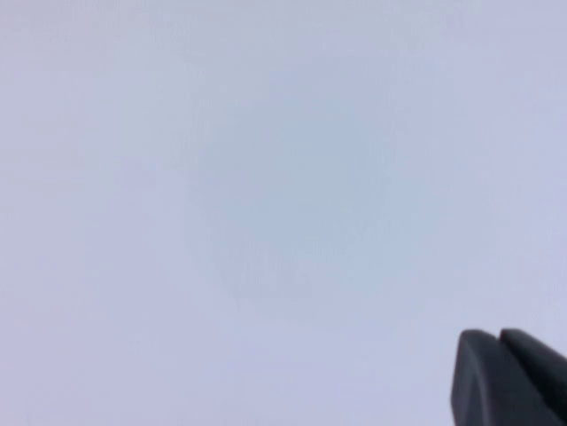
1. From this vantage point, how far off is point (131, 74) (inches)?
13.0
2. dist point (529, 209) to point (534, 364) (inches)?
9.6
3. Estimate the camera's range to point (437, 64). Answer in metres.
0.315
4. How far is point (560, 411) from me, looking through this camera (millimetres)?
87
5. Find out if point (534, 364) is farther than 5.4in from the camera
No.
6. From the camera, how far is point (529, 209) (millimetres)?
318
